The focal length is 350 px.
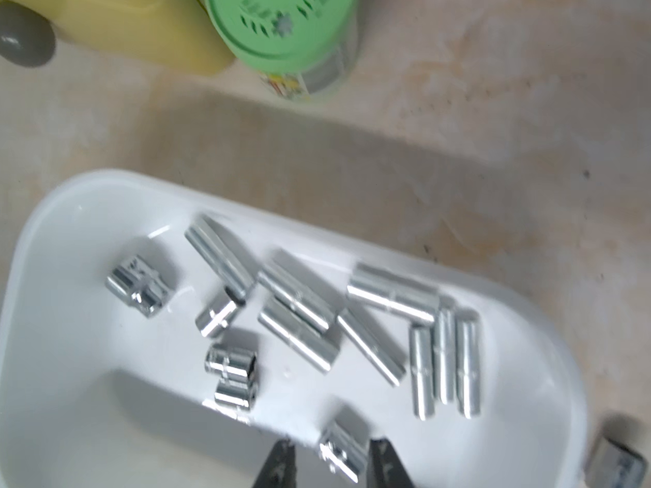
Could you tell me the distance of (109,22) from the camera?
161mm

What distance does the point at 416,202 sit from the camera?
0.195 m

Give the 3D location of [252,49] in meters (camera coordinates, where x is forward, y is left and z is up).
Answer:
(0.152, 0.031, 0.077)

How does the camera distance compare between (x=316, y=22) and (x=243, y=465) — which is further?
(x=243, y=465)

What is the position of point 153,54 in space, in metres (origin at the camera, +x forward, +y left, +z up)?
(0.194, 0.095, 0.097)

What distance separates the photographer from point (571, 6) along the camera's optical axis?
18.8 cm

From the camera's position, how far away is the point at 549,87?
7.44 inches

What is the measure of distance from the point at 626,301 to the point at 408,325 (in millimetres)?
113

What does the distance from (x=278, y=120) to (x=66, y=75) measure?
14.1 centimetres

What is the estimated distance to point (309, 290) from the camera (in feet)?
0.652

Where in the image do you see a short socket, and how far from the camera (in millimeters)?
(341,455), 196 millimeters

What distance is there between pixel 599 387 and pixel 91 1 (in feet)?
0.972

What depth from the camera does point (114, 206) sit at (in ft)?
0.562

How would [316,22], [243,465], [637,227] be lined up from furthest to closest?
[243,465]
[637,227]
[316,22]

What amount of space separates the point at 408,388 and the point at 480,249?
0.082 metres

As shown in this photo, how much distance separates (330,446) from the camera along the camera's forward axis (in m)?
0.197

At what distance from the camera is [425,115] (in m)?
0.195

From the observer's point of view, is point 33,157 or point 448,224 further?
point 33,157
